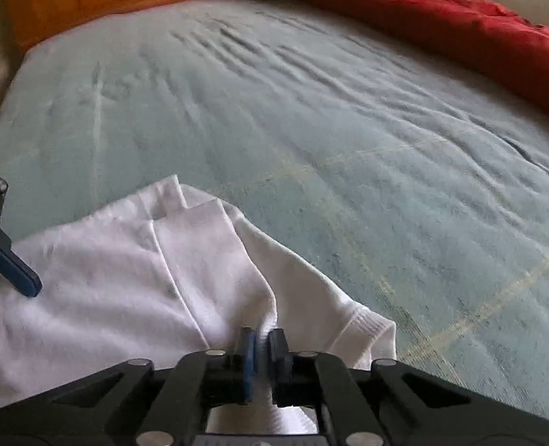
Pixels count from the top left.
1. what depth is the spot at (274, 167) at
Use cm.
The camera is 26.7 cm from the spot at (274, 167).
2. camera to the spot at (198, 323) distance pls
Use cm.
Depth: 14.6 cm.
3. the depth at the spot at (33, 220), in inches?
Close to 9.1 in.
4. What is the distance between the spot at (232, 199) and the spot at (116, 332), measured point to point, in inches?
Roughly 4.7 in.
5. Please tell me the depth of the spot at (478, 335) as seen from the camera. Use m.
0.159 m.
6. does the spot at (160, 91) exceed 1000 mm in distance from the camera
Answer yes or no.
No.
